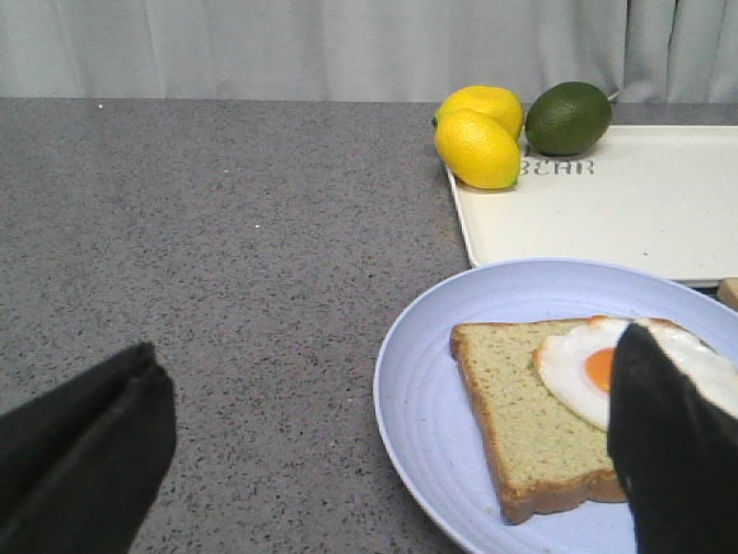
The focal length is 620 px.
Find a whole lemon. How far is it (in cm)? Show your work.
Pixel: (481, 153)
Edges: (443, 115), (512, 184)
Size in pixels = √((512 - 443)² + (184 - 115)²) = 98 px
Real size ≈ 8.4 cm
Distance = focal length · real size / size in pixels = 620 · 8.4 / 98 = 53.1 cm
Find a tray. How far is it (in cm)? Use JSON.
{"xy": [677, 203], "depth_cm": 53.0}
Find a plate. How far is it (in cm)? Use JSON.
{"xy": [580, 548], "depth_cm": 26.8}
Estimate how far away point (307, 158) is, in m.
0.590
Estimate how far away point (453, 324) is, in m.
0.377
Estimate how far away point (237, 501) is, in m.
0.287
